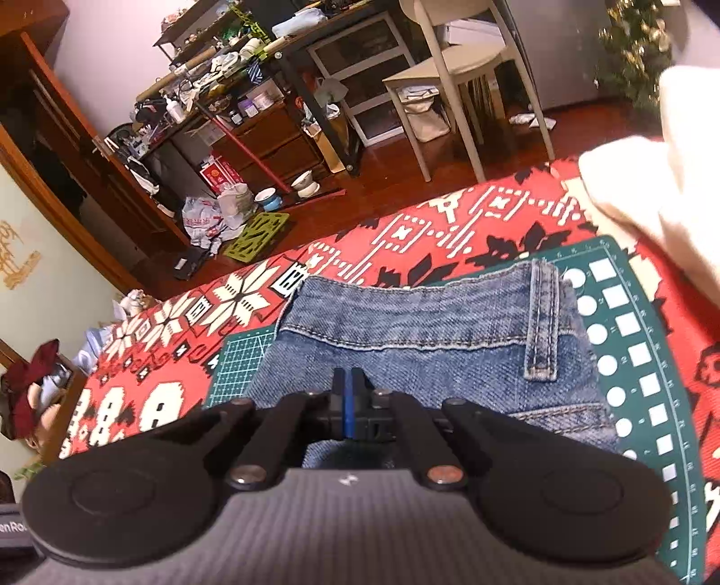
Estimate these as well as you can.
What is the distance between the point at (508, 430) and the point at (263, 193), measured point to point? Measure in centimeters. 183.8 cm.
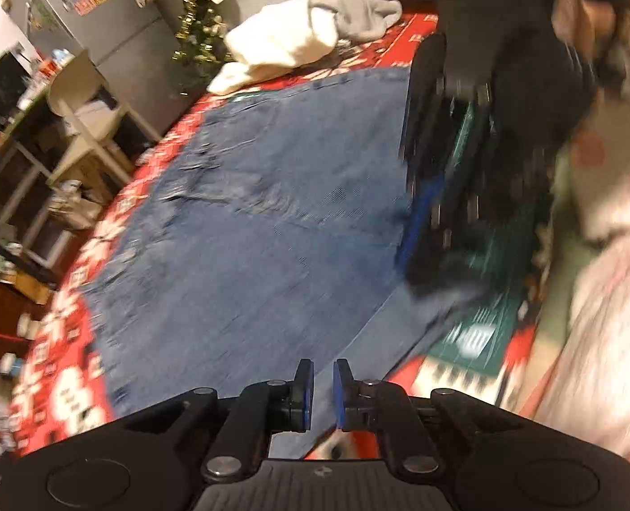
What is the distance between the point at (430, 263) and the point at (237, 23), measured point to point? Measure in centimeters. 174.9 cm.
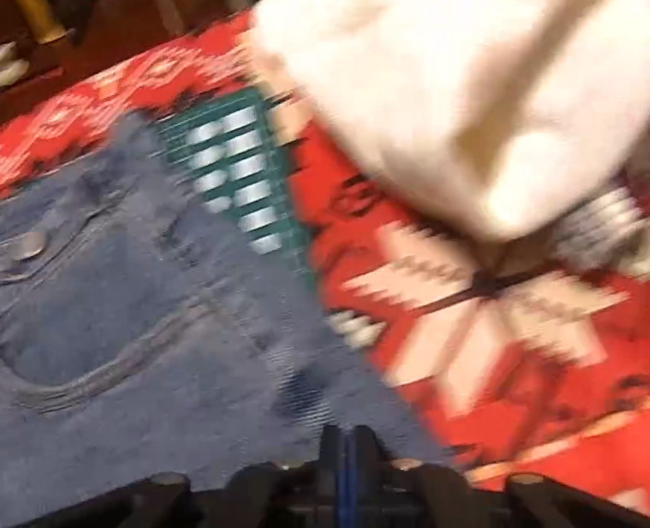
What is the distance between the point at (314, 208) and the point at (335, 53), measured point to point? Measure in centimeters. 6.9 cm.
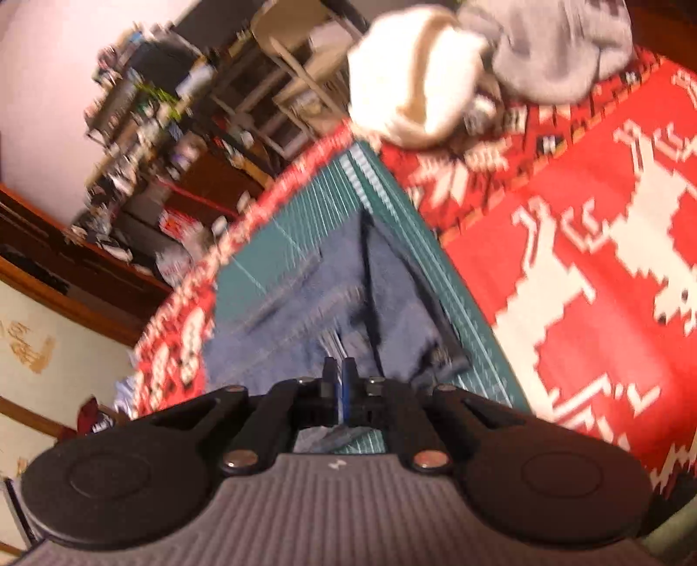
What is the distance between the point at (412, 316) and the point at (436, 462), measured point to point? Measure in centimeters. 13.8 cm.
